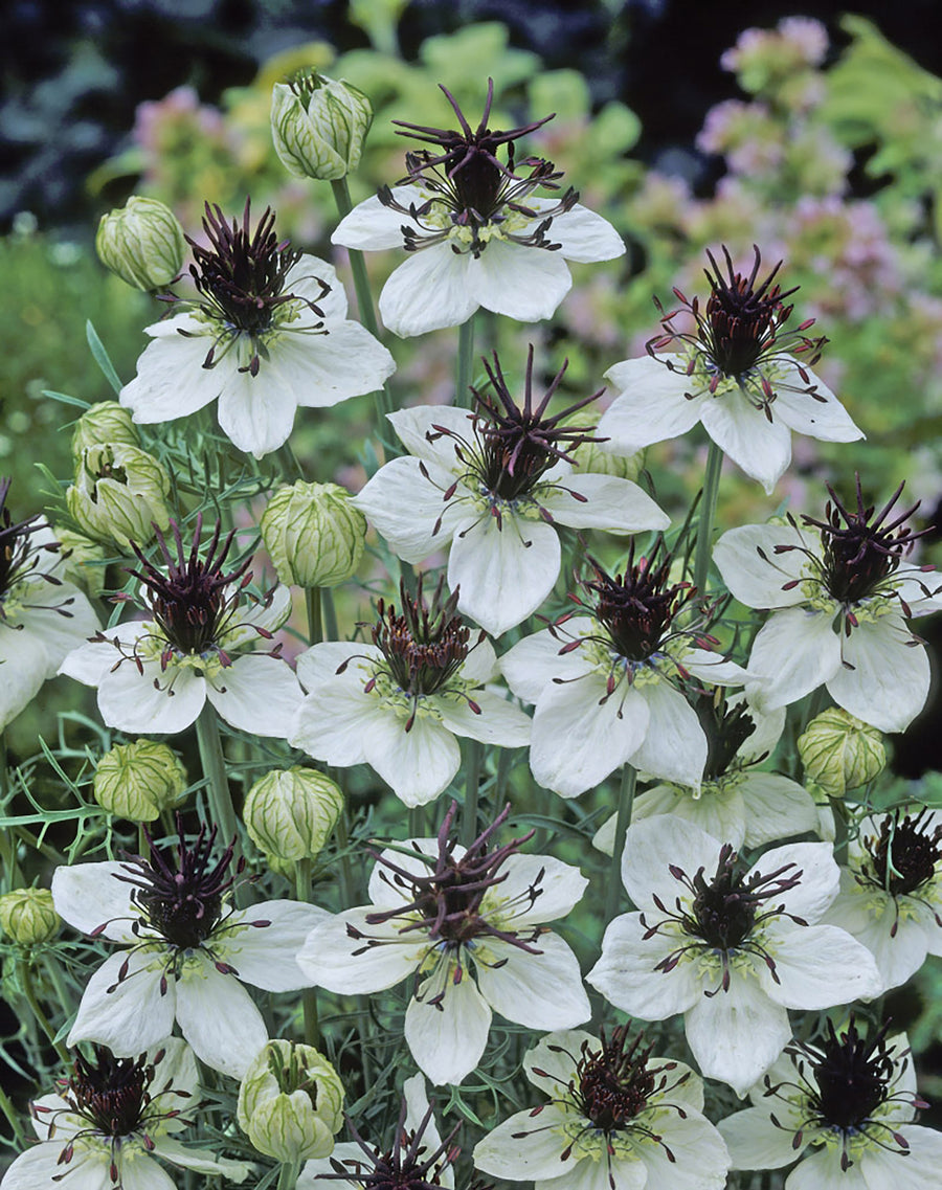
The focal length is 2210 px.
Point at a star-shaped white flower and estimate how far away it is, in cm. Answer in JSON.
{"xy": [729, 944], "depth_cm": 32.3}
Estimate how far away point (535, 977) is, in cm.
31.7
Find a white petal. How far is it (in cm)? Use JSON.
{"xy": [503, 570], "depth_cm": 32.6}
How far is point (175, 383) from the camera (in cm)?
34.4
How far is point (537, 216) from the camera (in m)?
0.345
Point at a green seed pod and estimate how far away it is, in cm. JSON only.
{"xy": [290, 1102], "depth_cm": 30.3}
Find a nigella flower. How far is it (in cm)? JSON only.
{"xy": [496, 495], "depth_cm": 33.3}
